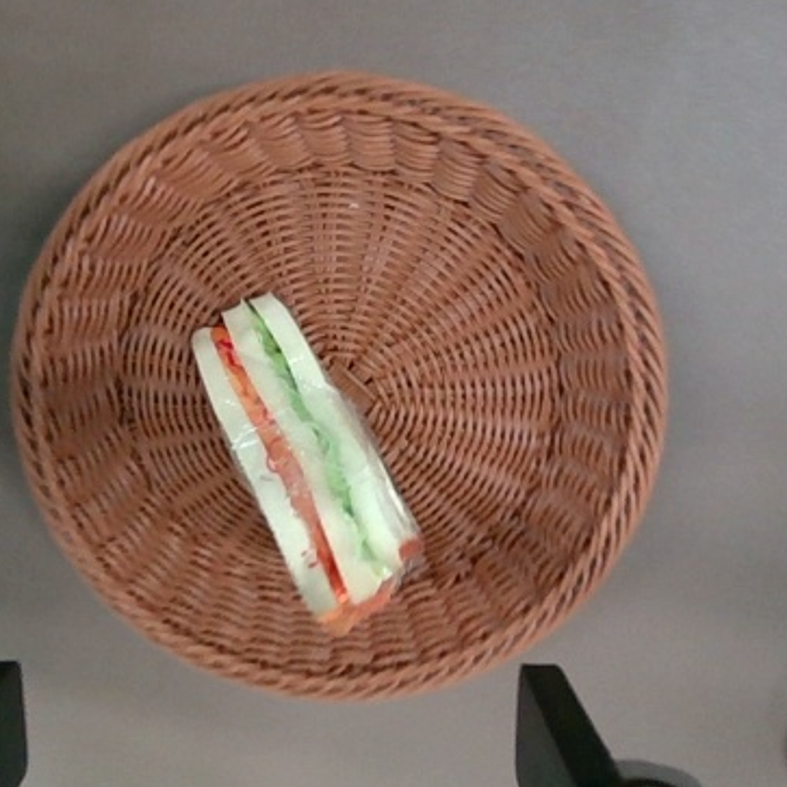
Prompt: If the gripper moves right, does it get farther from the round brown wicker basket at (551, 289)? Answer yes or no.
Response: no

Prompt: Does a forward translation of 10 centimetres leave the gripper's fingertips short of the point level with the sandwich? Answer yes or no.
Response: yes

Prompt: Which side of the image would the round brown wicker basket at (551, 289) move toward on its way to the sandwich, the left or the right?
Response: left

Prompt: Taking the round brown wicker basket at (551, 289) as the starting point, is the sandwich up or down in the frame?
Response: down

